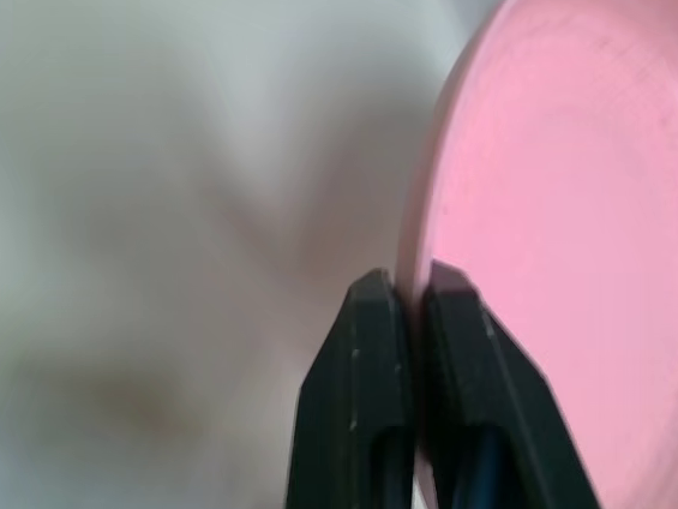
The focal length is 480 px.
- the surface at column 653, row 88 z-depth (inches): 6.7
- distance camera to the surface at column 253, row 132 (inches): 7.2
- camera range to the surface at column 443, row 157 (inches): 3.2
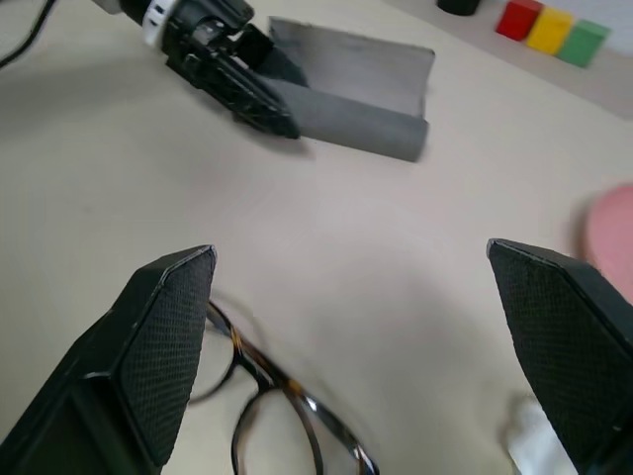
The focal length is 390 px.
- the surface at column 135, row 436 z-depth (inches): 2.4
- distance camera to the surface at column 386, row 126 (inches): 11.7
- camera range to the surface at column 238, row 411 (inches): 6.8
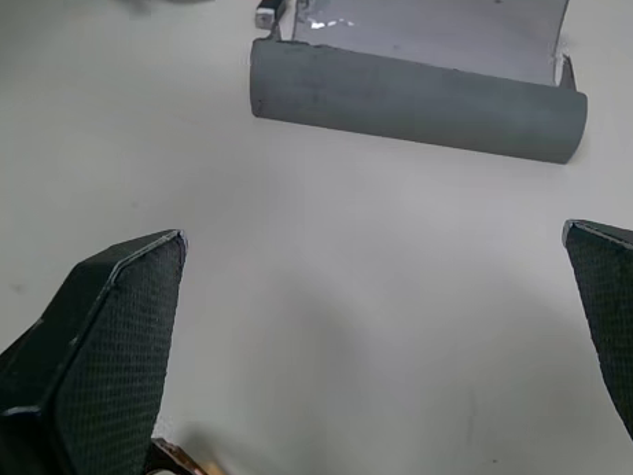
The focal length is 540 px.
- the surface at column 445, row 100 z-depth (inches): 9.6
- distance camera to the surface at column 468, row 136 (inches): 9.9
- camera range to the surface at column 431, row 139 (inches): 10.0
